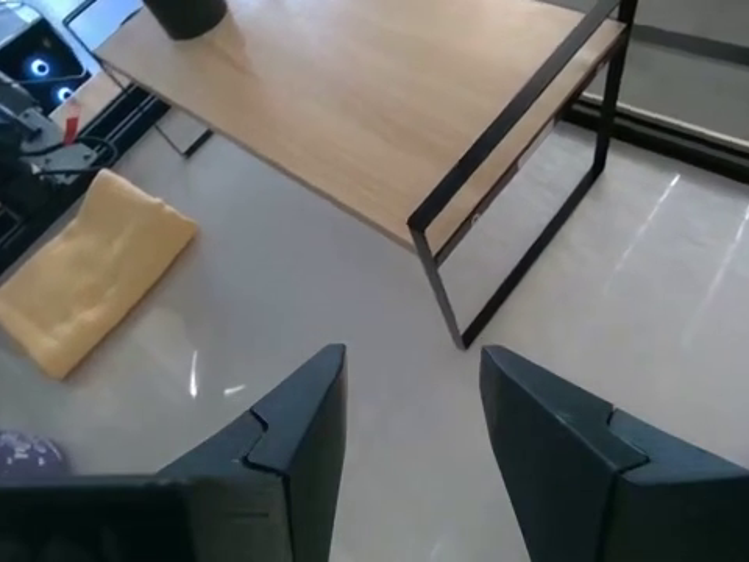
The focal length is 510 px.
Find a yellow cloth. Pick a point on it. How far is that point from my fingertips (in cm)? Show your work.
Where the fingertips would meet: at (429, 367), depth ≈ 10.9 cm
Yellow cloth: at (70, 294), depth ≈ 49.9 cm
Ahead = object depth − fingertip depth = 49.9 − 10.9 = 39.0 cm
Right of the fingertips ≈ -31.6 cm
Down from the fingertips ≈ -0.5 cm
Distance = √(ahead² + right² + down²) = √(39.0² + (-31.6)² + (-0.5)²) = 50.2 cm
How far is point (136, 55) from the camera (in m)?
0.44
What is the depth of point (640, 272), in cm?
39.2
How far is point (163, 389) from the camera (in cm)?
45.1
